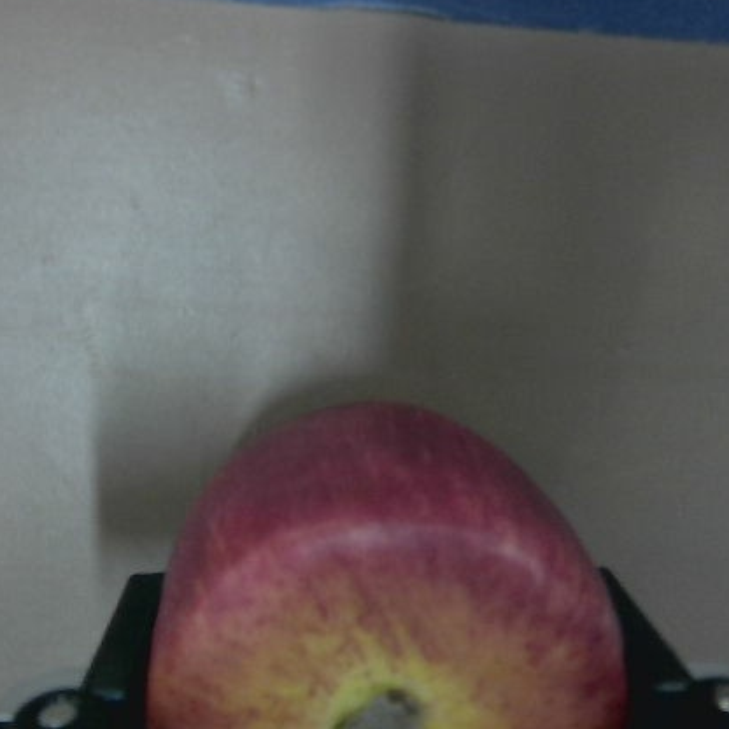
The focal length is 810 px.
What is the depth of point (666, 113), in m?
0.16
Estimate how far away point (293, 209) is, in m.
0.17
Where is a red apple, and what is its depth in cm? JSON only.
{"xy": [374, 572], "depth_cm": 12.8}
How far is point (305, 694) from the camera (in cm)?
12.5
